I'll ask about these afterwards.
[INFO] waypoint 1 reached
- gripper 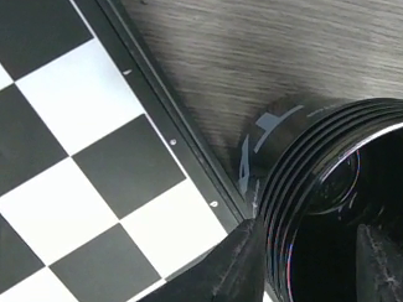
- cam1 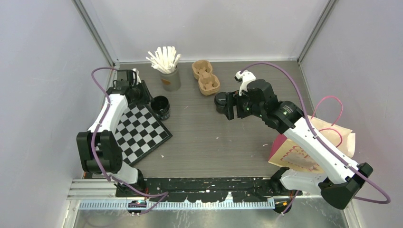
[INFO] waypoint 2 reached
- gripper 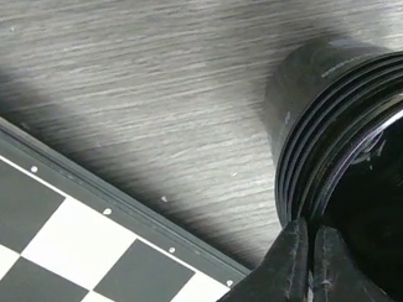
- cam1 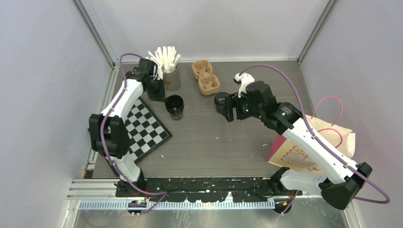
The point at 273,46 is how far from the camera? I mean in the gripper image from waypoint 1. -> Maybe 26.0 cm.
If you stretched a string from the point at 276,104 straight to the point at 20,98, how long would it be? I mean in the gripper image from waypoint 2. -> It's about 11.1 cm.
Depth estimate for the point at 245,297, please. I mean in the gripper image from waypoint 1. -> Around 10.8 cm.
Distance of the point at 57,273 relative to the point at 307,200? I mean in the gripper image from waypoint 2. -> Around 15.8 cm, point to point.
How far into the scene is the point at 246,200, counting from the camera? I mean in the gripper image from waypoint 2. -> I'd say 27.9 cm.
